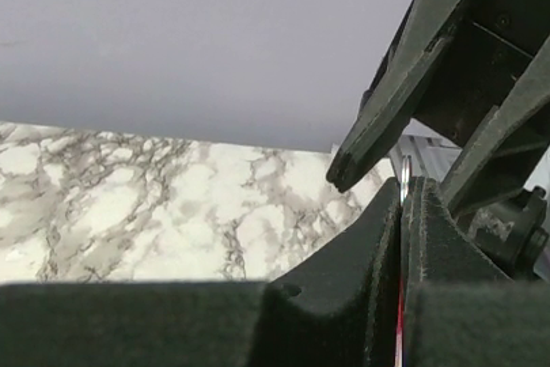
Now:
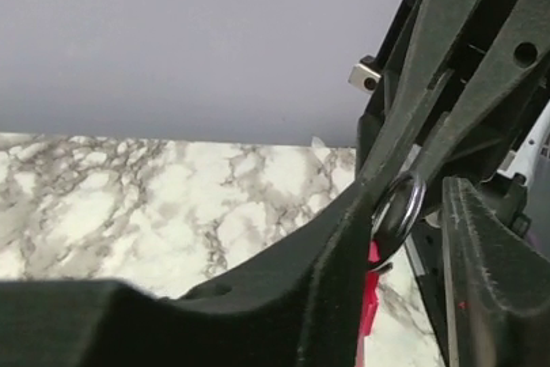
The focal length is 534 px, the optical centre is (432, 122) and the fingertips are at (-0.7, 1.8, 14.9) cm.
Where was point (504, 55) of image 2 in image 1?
out of view
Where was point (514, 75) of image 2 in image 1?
out of view
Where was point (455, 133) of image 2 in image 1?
[504, 128]
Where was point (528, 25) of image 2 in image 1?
out of view
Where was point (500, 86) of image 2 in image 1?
out of view
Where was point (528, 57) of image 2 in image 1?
out of view
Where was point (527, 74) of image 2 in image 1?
out of view
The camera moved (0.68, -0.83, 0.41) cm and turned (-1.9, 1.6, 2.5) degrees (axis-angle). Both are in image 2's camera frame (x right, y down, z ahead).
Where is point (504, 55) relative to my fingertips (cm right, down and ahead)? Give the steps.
Same point in image 1: out of view, so can't triangulate
Depth by eye ≈ 17.9 cm
Right of the camera = (x - centre x) · depth / focal length = (504 - 432) · 17.9 / 534 = 2.4 cm
Down from the camera = (y - centre y) · depth / focal length = (55 - 122) · 17.9 / 534 = -2.2 cm
From the fingertips = (right, down, depth) - fingertips = (2.4, -2.2, 17.9) - (-0.7, 1.8, 14.9) = (3.1, -4.0, 3.0) cm
Would the fingertips close on that exact spot? no
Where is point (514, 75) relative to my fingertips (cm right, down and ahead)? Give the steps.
Same point in image 1: out of view, so can't triangulate
Depth by eye ≈ 17.8 cm
Right of the camera = (x - centre x) · depth / focal length = (514 - 432) · 17.8 / 534 = 2.7 cm
Down from the camera = (y - centre y) · depth / focal length = (75 - 122) · 17.8 / 534 = -1.6 cm
From the fingertips = (right, down, depth) - fingertips = (2.7, -1.6, 17.8) - (-0.7, 1.8, 14.9) = (3.4, -3.4, 2.9) cm
Would the fingertips close on that exact spot? no
